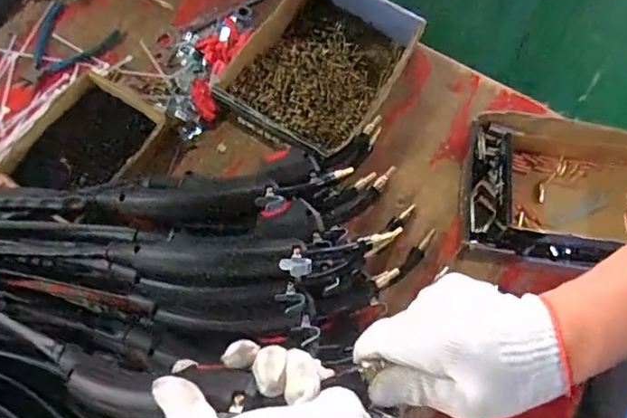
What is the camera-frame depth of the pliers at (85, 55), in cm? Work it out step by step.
Edges: (64, 2), (25, 78)
Real span across the line of sight ~ 12.0 cm
Apparent span = sqrt((64 - 25)**2 + (78 - 2)**2) = 85 px
Focal length ~ 540 px
Depth = focal length * real span / apparent span = 540 * 12.0 / 85 = 76.2 cm
